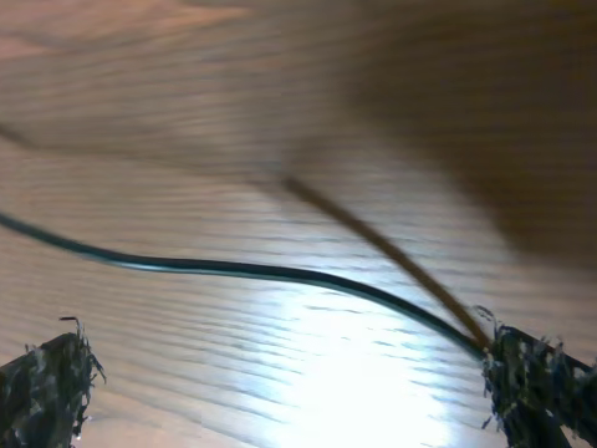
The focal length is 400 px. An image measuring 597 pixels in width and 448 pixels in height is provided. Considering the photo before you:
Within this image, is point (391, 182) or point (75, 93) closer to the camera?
point (391, 182)

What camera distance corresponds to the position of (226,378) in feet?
0.572

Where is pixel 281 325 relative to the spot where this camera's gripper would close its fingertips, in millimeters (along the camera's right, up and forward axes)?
(-2, -6, 66)

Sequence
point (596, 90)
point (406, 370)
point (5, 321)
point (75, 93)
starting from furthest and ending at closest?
1. point (5, 321)
2. point (75, 93)
3. point (406, 370)
4. point (596, 90)

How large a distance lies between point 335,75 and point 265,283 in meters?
0.082

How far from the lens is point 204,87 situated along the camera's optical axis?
15.5cm

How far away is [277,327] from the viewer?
0.532ft

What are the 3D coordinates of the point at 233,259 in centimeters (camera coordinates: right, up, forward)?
(-2.7, -1.4, 16.4)

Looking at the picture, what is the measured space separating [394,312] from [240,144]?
0.084 m

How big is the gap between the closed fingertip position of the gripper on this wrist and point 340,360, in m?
0.067

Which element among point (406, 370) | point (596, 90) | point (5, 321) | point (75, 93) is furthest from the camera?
point (5, 321)

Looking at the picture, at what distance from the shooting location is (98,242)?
0.186 metres

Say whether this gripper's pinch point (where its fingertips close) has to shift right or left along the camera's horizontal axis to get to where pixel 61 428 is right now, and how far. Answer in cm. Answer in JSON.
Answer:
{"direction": "left", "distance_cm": 4.6}

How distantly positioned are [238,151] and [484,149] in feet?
0.282

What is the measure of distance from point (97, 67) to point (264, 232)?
0.104 metres

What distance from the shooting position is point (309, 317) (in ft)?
0.515

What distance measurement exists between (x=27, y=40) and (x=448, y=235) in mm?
203

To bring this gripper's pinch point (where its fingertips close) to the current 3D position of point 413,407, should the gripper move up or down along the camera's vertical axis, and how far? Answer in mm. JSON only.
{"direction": "down", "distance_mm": 33}

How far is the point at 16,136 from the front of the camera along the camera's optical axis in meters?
0.193

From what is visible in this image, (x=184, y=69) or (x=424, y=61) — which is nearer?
(x=424, y=61)

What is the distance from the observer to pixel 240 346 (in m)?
0.169

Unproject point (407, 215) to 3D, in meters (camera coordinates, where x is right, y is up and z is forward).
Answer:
(0.037, 0.003, 0.139)

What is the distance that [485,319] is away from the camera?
0.136 m

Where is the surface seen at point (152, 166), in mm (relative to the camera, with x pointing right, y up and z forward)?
(-63, 25, 169)

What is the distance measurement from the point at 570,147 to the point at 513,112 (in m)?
0.019

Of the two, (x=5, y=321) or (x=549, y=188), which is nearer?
(x=549, y=188)

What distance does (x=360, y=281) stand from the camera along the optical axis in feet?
0.486
